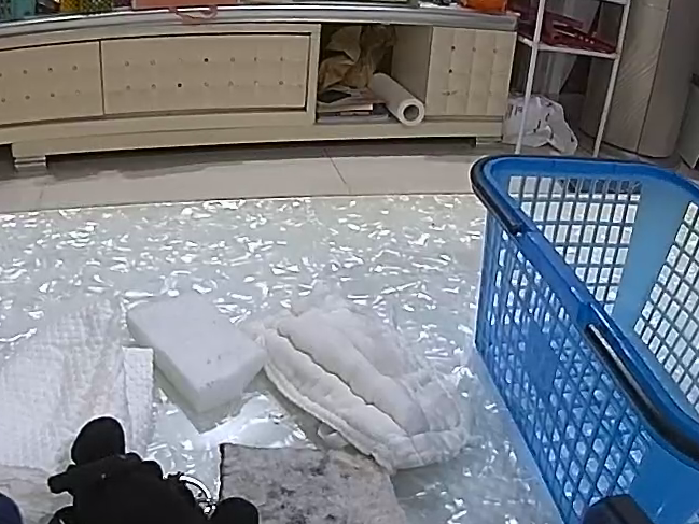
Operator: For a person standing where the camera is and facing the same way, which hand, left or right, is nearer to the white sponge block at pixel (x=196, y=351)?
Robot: Left
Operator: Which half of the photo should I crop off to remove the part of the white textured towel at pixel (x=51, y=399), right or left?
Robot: Left
